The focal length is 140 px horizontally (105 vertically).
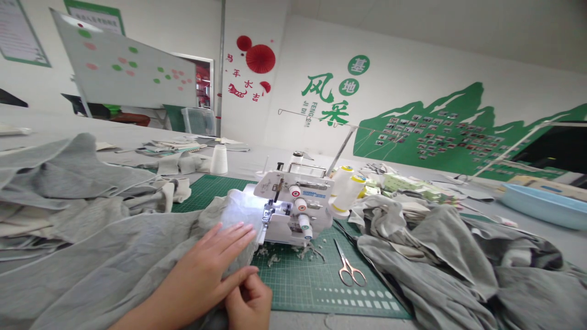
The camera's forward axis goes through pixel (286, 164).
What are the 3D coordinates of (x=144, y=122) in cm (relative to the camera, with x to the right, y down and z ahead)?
(-353.8, -137.6, 354.4)

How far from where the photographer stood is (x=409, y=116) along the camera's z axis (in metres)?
2.97

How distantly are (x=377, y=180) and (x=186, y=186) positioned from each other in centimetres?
101.0

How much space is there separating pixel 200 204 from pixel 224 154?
0.914ft

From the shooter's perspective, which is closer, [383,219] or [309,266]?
[309,266]

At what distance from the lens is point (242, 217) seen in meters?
0.30

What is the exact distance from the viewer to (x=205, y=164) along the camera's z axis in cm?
75.1

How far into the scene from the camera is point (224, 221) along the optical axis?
287 mm

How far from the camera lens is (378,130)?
3228 mm

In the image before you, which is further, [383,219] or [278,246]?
[383,219]

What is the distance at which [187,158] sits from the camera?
658 millimetres

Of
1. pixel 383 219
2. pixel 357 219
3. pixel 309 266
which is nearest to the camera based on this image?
pixel 309 266

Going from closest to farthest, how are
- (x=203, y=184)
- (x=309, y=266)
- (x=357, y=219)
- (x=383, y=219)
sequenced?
(x=309, y=266)
(x=383, y=219)
(x=357, y=219)
(x=203, y=184)

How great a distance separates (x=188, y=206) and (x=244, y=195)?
0.706 feet

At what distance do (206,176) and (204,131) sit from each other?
268.8 centimetres

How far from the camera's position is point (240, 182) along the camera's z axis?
2.096ft

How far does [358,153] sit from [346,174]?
11.168 feet

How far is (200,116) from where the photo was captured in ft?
8.19

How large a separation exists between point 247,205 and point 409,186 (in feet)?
2.59

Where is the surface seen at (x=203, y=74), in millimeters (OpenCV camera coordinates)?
(-1616, -2333, 2793)

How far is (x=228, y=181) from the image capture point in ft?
2.03

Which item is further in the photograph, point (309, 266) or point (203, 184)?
point (203, 184)

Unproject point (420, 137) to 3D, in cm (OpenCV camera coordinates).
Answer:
(328.7, -86.0, 344.6)
